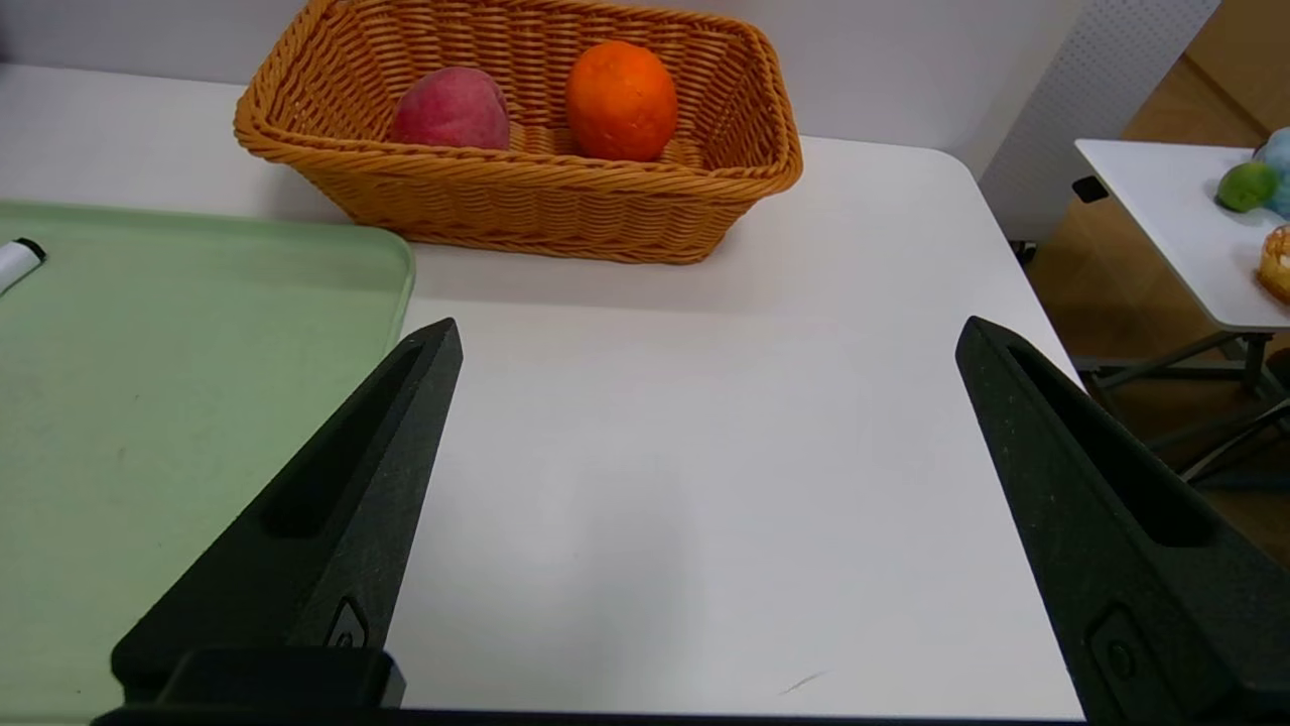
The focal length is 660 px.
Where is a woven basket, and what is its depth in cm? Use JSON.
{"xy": [535, 200], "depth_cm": 35.5}
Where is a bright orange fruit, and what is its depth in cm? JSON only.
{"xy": [620, 92], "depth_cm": 39.6}
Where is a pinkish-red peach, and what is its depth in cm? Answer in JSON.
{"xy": [449, 114], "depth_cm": 35.9}
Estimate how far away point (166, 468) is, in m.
0.29
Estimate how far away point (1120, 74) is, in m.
1.27
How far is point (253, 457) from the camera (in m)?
0.30
